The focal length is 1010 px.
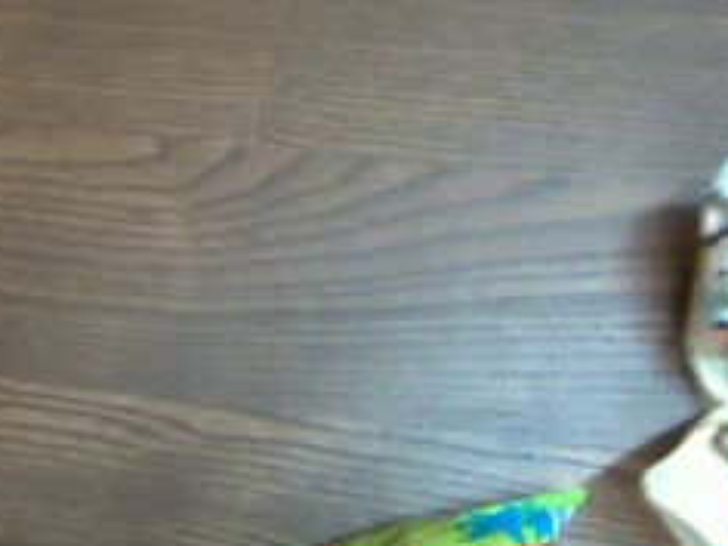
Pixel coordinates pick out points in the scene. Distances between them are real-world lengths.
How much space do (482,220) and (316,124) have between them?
8.8 centimetres

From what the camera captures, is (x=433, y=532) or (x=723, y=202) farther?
(x=723, y=202)

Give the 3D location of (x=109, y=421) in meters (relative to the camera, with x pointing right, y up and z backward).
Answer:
(-0.116, -0.067, -0.442)

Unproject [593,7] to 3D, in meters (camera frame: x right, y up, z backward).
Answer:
(0.102, 0.122, -0.492)

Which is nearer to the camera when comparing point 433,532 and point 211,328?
point 433,532

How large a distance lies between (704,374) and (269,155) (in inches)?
8.21

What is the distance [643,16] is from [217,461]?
0.280 meters

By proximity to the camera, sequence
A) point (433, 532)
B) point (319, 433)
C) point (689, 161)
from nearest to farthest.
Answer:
point (433, 532), point (319, 433), point (689, 161)

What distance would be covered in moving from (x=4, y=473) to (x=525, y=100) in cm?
29.4

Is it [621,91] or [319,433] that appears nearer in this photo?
[319,433]

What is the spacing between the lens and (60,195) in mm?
465

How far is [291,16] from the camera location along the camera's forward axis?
0.488 metres

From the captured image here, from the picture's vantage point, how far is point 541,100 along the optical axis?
18.95 inches

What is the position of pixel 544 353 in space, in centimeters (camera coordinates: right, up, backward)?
(7.6, -3.5, -45.5)

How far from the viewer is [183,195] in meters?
0.467

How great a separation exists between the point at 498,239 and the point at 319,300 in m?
0.084

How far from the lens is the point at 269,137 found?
1.555ft

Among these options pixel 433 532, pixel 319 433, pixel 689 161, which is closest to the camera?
pixel 433 532

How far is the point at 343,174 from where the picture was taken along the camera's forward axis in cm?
47.1

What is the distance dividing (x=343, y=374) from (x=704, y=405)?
151 mm

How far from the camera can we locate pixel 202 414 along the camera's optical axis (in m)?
0.445

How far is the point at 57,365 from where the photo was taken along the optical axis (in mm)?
447

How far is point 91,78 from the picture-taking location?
479 millimetres
